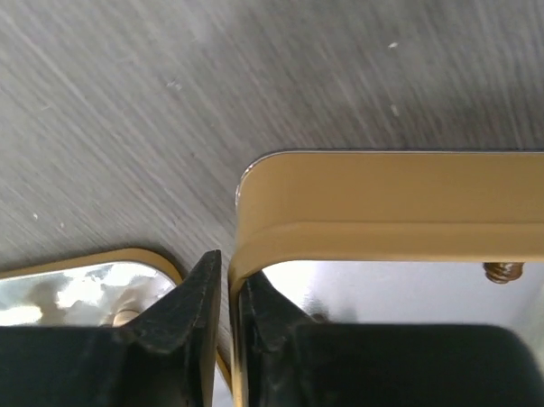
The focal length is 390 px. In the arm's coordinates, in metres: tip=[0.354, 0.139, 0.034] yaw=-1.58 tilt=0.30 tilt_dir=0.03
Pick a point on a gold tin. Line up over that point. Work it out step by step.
Gold tin: pixel (428, 203)
Going straight down, the gripper lands at: (228, 229)
Offset right in the image ≈ 0.063 m
Offset up in the image ≈ 0.035 m
Image right, in the arm's axes = (cos(yaw), sin(yaw)) = (cos(-1.58), sin(-1.58)) = (-0.009, -1.000)
Image up, in the arm's axes = (-sin(yaw), cos(yaw)) = (1.000, -0.009)
Move = offset right * image right + offset up * image up = 0.063 * (-0.009, -1.000) + 0.035 * (1.000, -0.009) = (0.034, -0.063) m
New position = tip + move = (0.354, 0.139) + (0.034, -0.063) = (0.388, 0.076) m
Length of the move = sqrt(0.034^2 + (-0.063)^2) = 0.072 m
Already lined up (within 0.02 m)? 0.072 >= 0.02, so no
